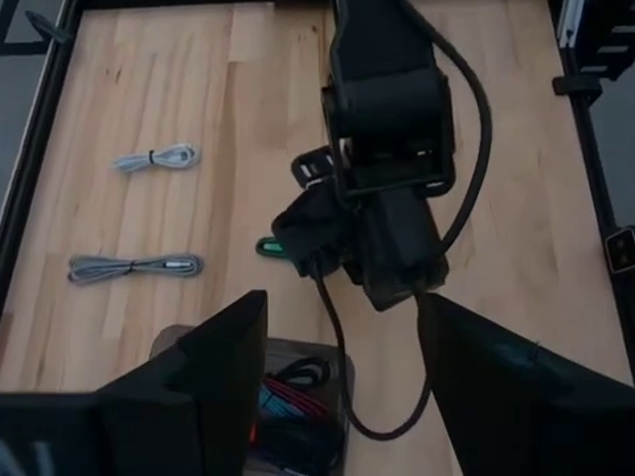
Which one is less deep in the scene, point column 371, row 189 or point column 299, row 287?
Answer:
point column 371, row 189
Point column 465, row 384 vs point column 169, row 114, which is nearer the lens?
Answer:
point column 465, row 384
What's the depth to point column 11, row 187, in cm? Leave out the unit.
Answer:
56.1
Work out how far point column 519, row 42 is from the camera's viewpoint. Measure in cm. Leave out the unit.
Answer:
61.5
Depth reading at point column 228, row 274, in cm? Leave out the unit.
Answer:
51.6
